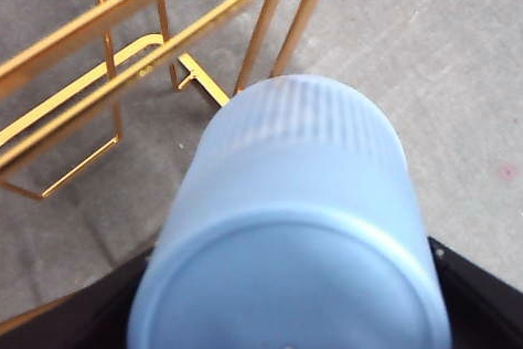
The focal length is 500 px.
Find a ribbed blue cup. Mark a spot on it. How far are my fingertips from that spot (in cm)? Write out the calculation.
Where the fingertips would meet: pixel (294, 256), depth ≈ 13.3 cm
Ribbed blue cup: pixel (288, 303), depth ≈ 8.3 cm
Forward = object depth - fingertip depth = 8.3 - 13.3 = -5.0 cm
Right of the fingertips ≈ -0.1 cm
Down from the fingertips ≈ -0.2 cm
Total distance = sqrt(forward^2 + right^2 + down^2) = sqrt((-5.0)^2 + (-0.1)^2 + (-0.2)^2) = 5.0 cm
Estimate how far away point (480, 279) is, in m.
0.106
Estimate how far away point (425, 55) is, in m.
0.305
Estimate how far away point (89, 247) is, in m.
0.245
